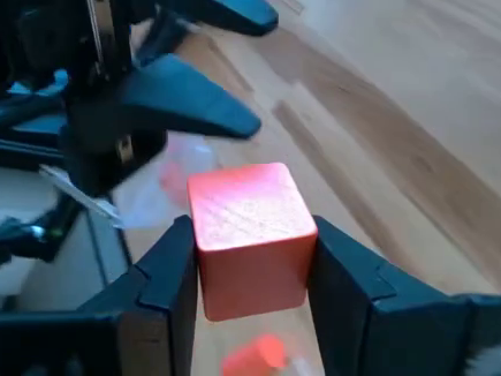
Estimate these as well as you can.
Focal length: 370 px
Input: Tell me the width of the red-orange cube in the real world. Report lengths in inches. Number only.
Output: 1
